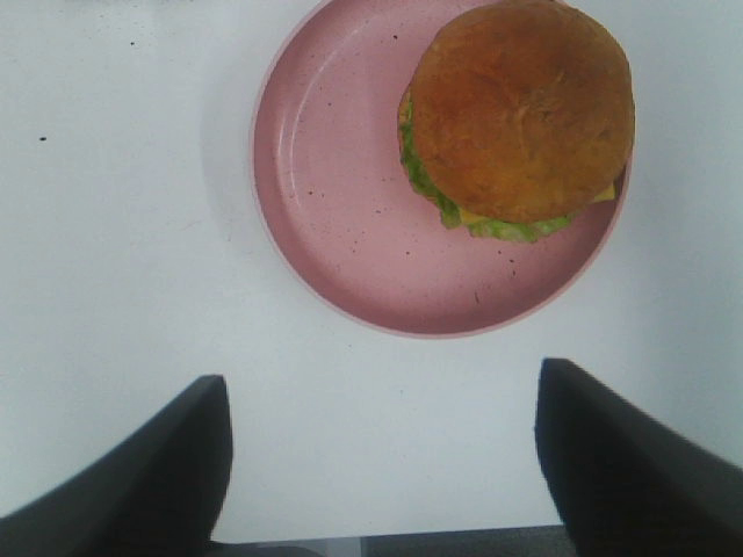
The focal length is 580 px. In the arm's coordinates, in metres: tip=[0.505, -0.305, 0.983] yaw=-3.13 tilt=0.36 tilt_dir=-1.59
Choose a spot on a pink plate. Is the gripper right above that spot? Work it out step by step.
Pink plate: at (337, 210)
Going straight down, the gripper lands at: (359, 308)
Error right in the picture ≈ -0.013 m
Error up in the picture ≈ 0.059 m
Picture right, in the arm's axes = (cos(yaw), sin(yaw)) = (cos(-3.13), sin(-3.13)) = (-1.000, -0.012)
Picture up, in the arm's axes = (-sin(yaw), cos(yaw)) = (0.012, -1.000)
Move = error right · picture right + error up · picture up = -0.013 · (-1.000, -0.012) + 0.059 · (0.012, -1.000) = (0.014, -0.059) m
Target = tip + move = (0.505, -0.305) + (0.014, -0.059) = (0.519, -0.364) m
Distance to move = √(0.014² + (-0.059)²) = 0.061 m
Lined up (within 0.02 m)? 0.061 ≥ 0.02, so no
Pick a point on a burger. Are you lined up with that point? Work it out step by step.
Burger: at (517, 116)
Going straight down, the gripper lands at: (359, 308)
Error right in the picture ≈ 0.065 m
Error up in the picture ≈ 0.090 m
Picture right, in the arm's axes = (cos(yaw), sin(yaw)) = (cos(-3.13), sin(-3.13)) = (-1.000, -0.012)
Picture up, in the arm's axes = (-sin(yaw), cos(yaw)) = (0.012, -1.000)
Move = error right · picture right + error up · picture up = 0.065 · (-1.000, -0.012) + 0.090 · (0.012, -1.000) = (-0.064, -0.091) m
Target = tip + move = (0.505, -0.305) + (-0.064, -0.091) = (0.441, -0.396) m
Distance to move = √((-0.064)² + (-0.091)²) = 0.111 m
Lined up (within 0.02 m)? 0.111 ≥ 0.02, so no
